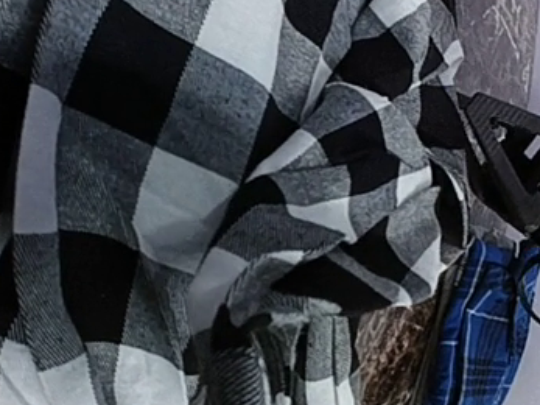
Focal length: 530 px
Can you measure the surface at <315, 379> to the surface at <385, 193>? In cm, please. Round it. Return JSON.
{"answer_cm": 10}
Find the distance between the surface at <2, 56> and the surface at <171, 187>. In cm, please. Round it. Return JSON.
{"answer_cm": 8}
Distance of the surface at <2, 56> from the lens? In cm, please. Round it. Return JSON.
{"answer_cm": 12}
From where this photo was taken, how far away is the surface at <190, 159>? In cm, please. Round it. Return JSON.
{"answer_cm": 18}
So is the surface at <171, 187> further from the camera than 40 cm, would you say? Return JSON.
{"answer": false}
Depth-wise, the surface at <162, 245> or the surface at <315, 379>: which comes first? Return JSON.
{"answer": "surface at <162, 245>"}
